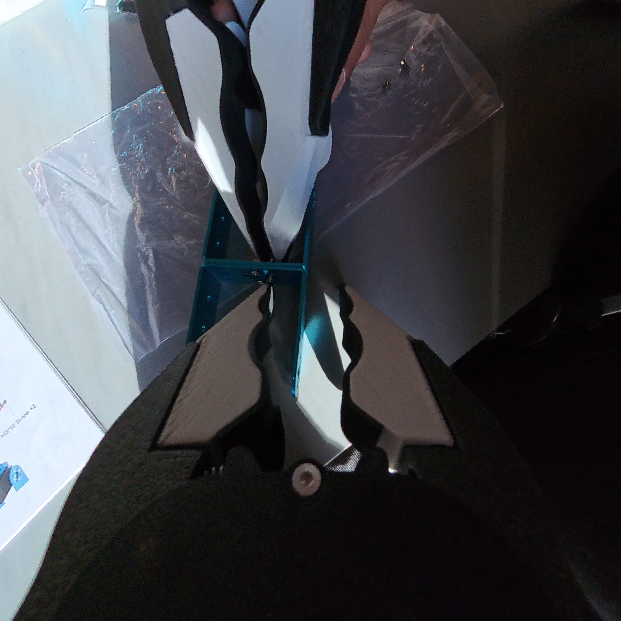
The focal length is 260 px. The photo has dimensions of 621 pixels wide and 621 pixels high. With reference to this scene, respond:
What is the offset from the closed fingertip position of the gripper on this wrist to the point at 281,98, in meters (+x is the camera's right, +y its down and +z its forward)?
(-0.011, -0.065, -0.055)

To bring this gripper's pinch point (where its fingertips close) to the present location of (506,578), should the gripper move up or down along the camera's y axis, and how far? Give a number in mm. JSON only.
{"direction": "down", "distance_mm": 56}

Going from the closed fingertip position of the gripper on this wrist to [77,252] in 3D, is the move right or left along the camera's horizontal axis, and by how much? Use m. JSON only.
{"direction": "left", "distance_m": 0.152}

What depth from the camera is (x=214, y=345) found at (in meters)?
0.091

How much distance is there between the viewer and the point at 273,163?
0.361 ft

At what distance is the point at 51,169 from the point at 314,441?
0.258 m

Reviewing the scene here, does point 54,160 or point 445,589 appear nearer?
point 445,589

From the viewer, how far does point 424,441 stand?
62 millimetres

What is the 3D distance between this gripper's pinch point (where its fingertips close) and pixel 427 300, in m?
0.069

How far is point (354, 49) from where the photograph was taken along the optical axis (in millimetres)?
115

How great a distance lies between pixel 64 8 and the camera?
0.737ft

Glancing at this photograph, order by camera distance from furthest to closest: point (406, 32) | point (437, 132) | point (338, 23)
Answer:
point (406, 32) > point (437, 132) > point (338, 23)

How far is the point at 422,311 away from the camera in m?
0.152

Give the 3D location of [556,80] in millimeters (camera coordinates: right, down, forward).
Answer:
(173, -163, 184)

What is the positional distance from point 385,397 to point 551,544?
0.039 m

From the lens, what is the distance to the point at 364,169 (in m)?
0.175

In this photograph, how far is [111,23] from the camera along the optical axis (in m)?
0.218

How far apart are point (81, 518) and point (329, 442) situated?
0.355 feet

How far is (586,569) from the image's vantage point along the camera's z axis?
10.3 cm

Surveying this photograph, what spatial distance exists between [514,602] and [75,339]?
0.210m

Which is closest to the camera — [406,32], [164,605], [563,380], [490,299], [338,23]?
[164,605]

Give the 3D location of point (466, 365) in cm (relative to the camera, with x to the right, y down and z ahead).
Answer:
(8.9, 3.1, 14.8)

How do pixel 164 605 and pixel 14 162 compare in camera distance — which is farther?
pixel 14 162

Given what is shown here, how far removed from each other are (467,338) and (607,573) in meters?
0.100

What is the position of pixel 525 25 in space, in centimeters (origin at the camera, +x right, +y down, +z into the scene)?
(16.2, -21.6, 19.7)

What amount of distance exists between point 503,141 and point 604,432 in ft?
0.582
